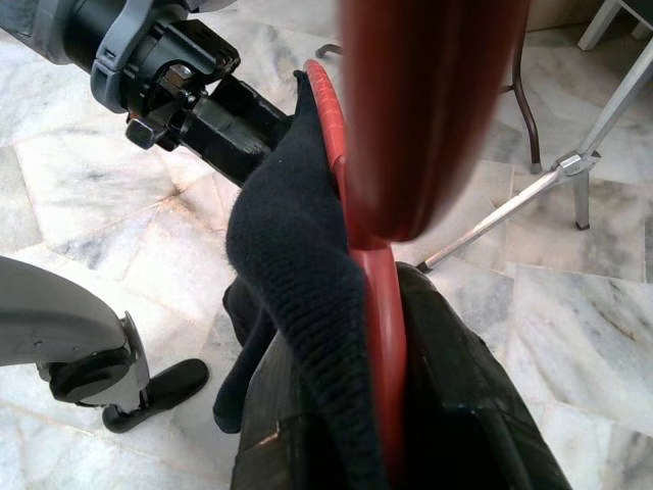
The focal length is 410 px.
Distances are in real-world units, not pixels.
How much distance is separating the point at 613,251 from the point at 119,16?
117.1 cm

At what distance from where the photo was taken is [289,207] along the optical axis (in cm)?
7.9

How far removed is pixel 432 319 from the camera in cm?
6.7

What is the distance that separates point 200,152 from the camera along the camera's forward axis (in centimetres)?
19.1

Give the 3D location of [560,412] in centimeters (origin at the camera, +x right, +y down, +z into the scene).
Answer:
(47.5, 35.3, 82.4)

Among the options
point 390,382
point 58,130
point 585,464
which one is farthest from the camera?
point 58,130

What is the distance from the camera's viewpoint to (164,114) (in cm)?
18.4

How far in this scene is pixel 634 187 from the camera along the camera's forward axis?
3.678 ft

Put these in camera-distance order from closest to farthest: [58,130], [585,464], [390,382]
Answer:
1. [390,382]
2. [585,464]
3. [58,130]

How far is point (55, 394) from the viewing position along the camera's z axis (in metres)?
0.43

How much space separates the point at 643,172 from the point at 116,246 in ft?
4.61

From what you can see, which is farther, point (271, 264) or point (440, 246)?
point (440, 246)

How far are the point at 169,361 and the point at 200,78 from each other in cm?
75.3

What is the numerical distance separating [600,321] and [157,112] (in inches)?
41.21

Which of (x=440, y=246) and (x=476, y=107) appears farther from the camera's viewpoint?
(x=440, y=246)

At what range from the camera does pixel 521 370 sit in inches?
33.93

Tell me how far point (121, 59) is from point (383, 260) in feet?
0.52

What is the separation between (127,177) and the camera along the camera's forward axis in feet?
3.41

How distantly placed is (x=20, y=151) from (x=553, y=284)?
1.37 metres

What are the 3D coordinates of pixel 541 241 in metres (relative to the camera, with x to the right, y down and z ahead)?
(0.536, 0.007, 1.016)

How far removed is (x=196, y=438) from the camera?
0.74 m

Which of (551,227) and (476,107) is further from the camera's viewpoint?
(551,227)

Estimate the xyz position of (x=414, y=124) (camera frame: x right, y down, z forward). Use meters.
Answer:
(0.014, -0.019, 0.067)
